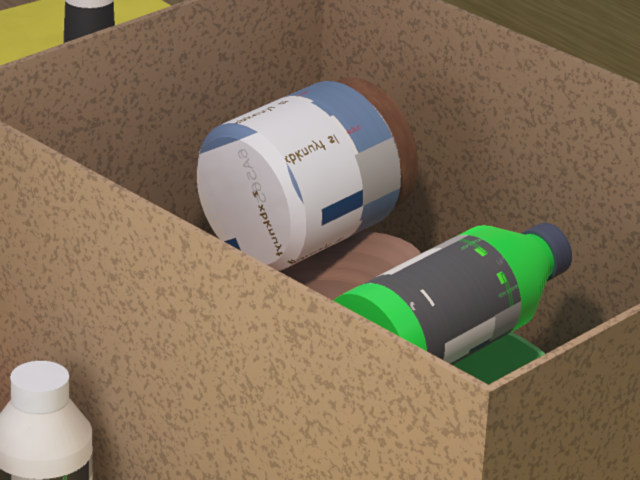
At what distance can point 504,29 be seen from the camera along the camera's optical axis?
141.7cm

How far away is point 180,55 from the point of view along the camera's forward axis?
1443 millimetres

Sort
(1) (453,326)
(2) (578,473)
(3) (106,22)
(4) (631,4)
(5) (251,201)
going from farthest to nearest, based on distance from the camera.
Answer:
(4) (631,4)
(3) (106,22)
(5) (251,201)
(1) (453,326)
(2) (578,473)

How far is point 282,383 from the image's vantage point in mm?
1181

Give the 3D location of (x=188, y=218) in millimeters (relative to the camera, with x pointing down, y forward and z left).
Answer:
(-13, 1503, 80)

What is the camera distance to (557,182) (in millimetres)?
1424

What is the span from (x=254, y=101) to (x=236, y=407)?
33.6cm

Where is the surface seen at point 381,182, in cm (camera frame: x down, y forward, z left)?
(-3.2, 137.2, -3.4)

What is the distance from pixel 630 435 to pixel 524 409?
99 millimetres

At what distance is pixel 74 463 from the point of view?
1.276 metres

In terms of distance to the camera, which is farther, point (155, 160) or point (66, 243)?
point (155, 160)

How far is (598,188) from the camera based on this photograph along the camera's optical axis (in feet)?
4.601

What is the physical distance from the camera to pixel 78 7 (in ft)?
4.714

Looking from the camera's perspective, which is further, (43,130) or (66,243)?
(43,130)

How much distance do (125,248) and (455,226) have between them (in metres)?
0.317

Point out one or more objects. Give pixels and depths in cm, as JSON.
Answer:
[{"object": "jar", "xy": [307, 170], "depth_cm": 133.6}]

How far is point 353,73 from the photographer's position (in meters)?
1.520

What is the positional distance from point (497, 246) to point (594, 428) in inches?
6.47
